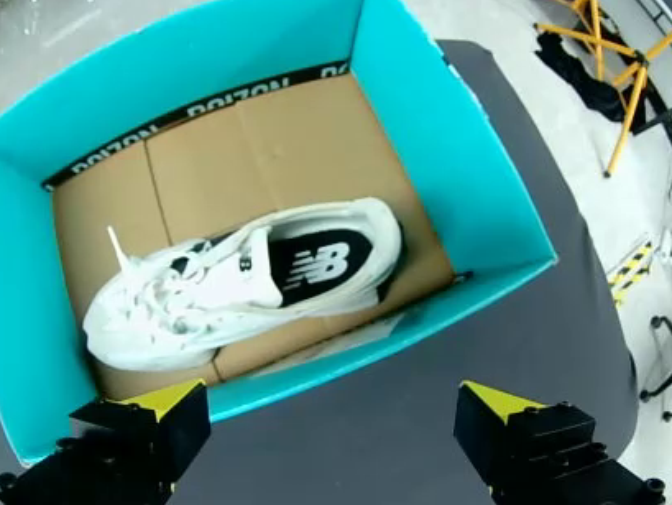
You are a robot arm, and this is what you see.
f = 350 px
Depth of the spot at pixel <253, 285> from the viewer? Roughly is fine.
21 cm.
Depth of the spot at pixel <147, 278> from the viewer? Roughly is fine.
23 cm.
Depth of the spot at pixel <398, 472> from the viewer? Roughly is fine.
31 cm.
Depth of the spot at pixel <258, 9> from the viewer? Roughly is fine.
24 cm.
